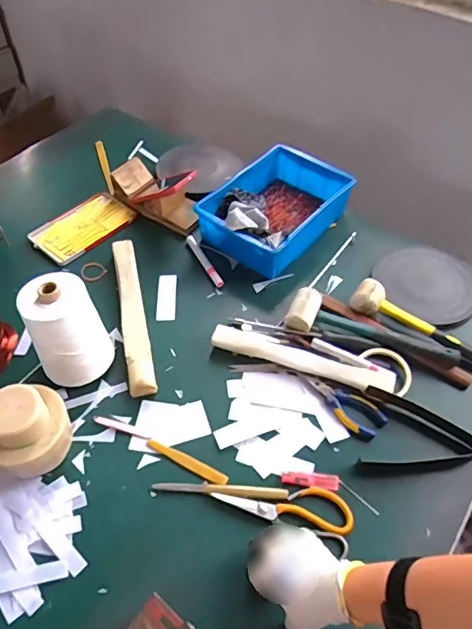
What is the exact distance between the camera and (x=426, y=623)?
16.11 inches

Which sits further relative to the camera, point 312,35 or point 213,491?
point 312,35

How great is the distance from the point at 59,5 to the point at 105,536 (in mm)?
2396

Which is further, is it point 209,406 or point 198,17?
point 198,17

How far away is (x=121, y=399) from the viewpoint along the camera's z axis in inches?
30.18

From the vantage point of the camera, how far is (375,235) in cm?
98.7

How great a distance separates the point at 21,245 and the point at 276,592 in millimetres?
806

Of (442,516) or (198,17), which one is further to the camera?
(198,17)

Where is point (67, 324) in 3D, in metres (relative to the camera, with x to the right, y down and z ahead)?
(-0.242, 0.015, 0.694)

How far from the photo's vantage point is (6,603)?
587mm

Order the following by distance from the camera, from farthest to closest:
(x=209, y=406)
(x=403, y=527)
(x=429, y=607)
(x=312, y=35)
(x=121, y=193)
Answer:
(x=312, y=35) > (x=121, y=193) > (x=209, y=406) > (x=403, y=527) > (x=429, y=607)

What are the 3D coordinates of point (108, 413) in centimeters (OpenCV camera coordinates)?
(-19.8, 15.5, 75.1)

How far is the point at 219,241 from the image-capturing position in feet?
3.137

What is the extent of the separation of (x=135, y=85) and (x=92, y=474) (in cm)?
170.1

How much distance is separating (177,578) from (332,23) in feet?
4.973

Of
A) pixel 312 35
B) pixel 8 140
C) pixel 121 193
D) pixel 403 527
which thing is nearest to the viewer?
pixel 403 527

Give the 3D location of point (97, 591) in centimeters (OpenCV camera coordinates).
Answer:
(-17.2, 34.3, 59.9)

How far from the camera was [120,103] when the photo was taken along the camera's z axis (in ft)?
6.631

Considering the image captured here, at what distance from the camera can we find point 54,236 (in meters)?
1.012

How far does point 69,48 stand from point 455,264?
219.7 cm

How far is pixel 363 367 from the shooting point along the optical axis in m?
0.788

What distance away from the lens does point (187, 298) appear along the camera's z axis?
0.905m

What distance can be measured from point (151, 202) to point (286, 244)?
1.078ft
